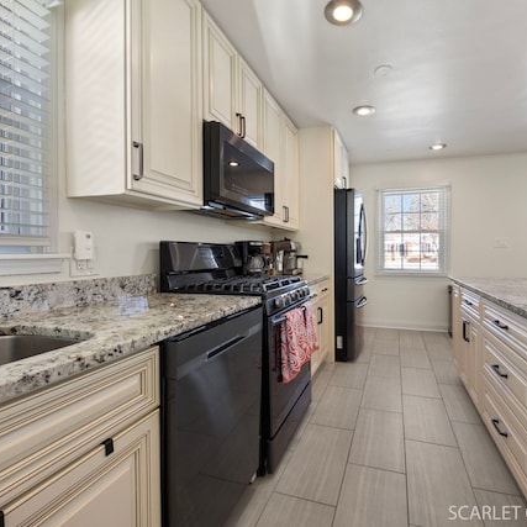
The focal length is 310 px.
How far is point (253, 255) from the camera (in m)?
2.457
